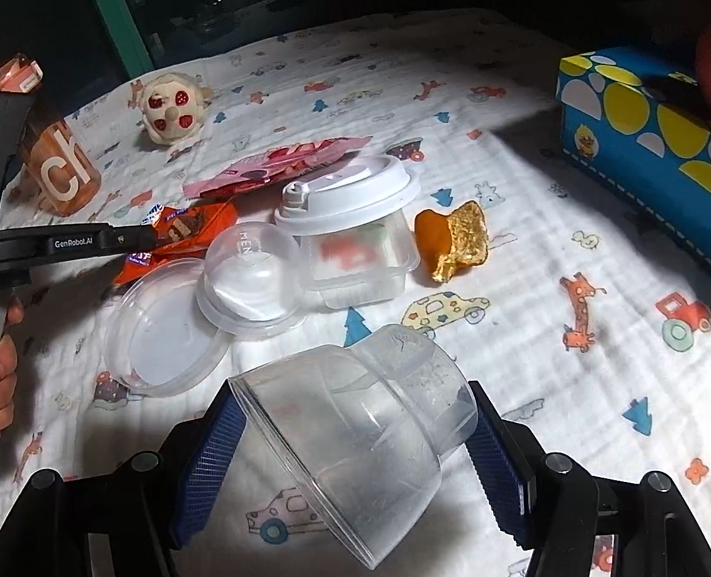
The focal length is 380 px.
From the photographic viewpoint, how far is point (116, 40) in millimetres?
403

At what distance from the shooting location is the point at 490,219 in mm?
225

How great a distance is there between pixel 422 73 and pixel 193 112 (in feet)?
0.880

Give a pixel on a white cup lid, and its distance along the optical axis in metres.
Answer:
(349, 197), 0.195 metres

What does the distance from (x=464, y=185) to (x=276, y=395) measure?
0.209m

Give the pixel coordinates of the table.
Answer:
[564,237]

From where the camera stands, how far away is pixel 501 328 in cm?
17.9

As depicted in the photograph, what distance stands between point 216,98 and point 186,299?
366 mm

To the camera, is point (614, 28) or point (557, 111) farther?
point (614, 28)

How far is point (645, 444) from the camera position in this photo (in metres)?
0.121

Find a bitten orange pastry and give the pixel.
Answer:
(453, 249)

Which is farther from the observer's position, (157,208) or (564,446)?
(157,208)

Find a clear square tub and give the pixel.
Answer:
(361,268)

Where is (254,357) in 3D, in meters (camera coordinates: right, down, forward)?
(-0.054, 0.037, 0.197)

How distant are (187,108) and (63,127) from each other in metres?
0.155

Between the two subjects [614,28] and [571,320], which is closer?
[571,320]

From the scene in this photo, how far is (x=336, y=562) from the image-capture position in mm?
125

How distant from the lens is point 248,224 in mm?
198

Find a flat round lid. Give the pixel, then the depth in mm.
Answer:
(165, 329), 221 mm

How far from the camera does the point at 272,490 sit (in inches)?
5.93

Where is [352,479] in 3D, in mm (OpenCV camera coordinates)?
(-1, 46, 82)

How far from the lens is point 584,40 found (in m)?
0.411

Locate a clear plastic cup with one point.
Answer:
[355,433]
